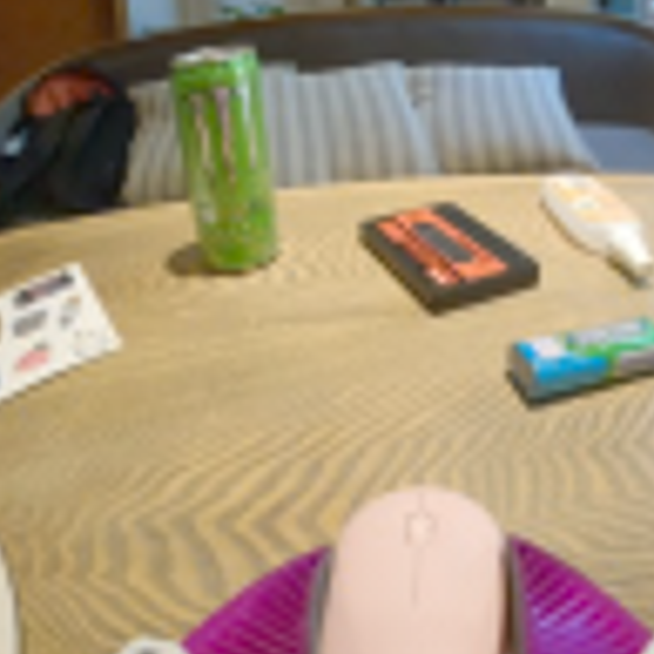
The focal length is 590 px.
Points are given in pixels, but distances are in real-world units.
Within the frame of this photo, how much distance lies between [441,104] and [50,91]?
0.99 metres

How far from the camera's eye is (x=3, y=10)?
2.36 metres

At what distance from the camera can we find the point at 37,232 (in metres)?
0.54

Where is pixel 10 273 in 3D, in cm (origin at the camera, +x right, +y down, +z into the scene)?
(-28.3, -4.7, 46.7)

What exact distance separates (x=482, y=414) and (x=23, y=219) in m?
1.16

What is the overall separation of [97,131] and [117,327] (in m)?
1.05

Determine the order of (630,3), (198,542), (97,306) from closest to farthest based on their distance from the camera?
(198,542), (97,306), (630,3)

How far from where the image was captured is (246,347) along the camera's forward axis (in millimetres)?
337

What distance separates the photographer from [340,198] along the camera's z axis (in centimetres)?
50.6

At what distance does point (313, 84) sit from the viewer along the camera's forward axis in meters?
1.20

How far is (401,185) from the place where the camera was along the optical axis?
20.64 inches

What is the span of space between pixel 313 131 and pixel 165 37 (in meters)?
0.61

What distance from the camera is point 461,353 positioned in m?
0.31

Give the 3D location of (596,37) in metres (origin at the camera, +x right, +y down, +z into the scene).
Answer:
(0.650, -0.733, 1.233)

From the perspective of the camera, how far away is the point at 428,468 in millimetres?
247

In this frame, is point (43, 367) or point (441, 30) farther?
point (441, 30)

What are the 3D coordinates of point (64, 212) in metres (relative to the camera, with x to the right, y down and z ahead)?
(-0.543, -0.230, 1.105)

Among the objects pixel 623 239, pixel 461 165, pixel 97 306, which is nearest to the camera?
pixel 623 239

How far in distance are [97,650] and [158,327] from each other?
0.710 ft

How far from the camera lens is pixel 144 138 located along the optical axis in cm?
127.2

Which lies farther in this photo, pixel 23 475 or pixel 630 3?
pixel 630 3

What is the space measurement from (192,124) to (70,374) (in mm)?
172

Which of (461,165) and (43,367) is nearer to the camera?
(43,367)
